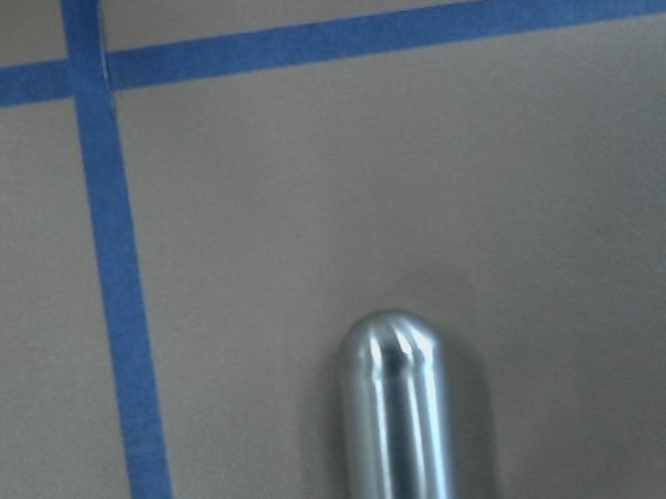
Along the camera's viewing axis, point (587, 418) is 0.153 m out.
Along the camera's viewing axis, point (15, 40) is 0.159 m out.
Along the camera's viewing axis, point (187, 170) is 0.157 m out.
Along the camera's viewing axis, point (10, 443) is 0.157 m out.
